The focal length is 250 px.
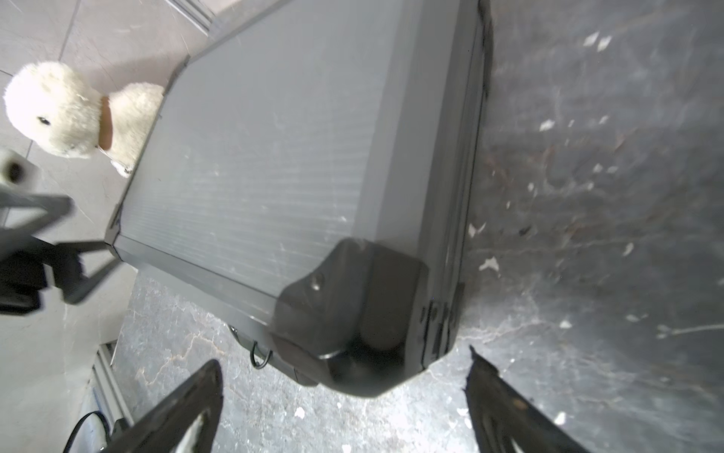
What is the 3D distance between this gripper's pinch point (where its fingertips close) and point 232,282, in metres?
0.077

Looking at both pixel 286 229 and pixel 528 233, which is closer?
pixel 286 229

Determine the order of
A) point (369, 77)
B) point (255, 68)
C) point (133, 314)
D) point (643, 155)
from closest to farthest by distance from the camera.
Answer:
point (369, 77) → point (643, 155) → point (255, 68) → point (133, 314)

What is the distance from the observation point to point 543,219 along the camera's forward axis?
15.5cm

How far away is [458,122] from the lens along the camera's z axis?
10.2 cm

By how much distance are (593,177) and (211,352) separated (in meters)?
0.399

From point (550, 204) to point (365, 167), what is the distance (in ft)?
0.418

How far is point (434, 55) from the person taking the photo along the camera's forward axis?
0.333ft

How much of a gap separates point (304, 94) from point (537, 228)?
0.157m

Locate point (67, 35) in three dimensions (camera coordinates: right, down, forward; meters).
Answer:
(-0.498, -0.313, 0.444)

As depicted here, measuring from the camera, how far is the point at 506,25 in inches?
7.50

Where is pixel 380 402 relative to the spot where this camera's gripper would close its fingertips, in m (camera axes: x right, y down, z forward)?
(0.021, 0.071, 0.093)

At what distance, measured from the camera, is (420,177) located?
0.303ft

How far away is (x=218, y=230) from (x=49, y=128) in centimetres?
44.4

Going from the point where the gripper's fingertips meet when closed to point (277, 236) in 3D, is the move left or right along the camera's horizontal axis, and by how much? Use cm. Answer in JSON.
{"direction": "left", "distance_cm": 3.6}

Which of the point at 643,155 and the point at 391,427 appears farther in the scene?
the point at 391,427

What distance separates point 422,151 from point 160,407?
107 mm

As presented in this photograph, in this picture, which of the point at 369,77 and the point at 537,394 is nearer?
the point at 369,77

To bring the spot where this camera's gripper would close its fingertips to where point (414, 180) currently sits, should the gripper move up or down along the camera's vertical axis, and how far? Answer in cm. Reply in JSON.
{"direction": "up", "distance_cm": 6.6}

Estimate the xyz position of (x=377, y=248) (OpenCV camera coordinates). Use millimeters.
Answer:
(9, 7, 87)

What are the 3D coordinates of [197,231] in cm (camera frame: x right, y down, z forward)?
(-10.1, 0.3, 16.6)

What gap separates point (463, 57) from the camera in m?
0.105

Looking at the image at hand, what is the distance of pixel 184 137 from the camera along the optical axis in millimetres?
216

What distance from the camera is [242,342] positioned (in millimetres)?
263

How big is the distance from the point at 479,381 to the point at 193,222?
18.0 cm

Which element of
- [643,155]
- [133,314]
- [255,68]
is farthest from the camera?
[133,314]

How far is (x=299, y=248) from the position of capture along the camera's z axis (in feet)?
0.367
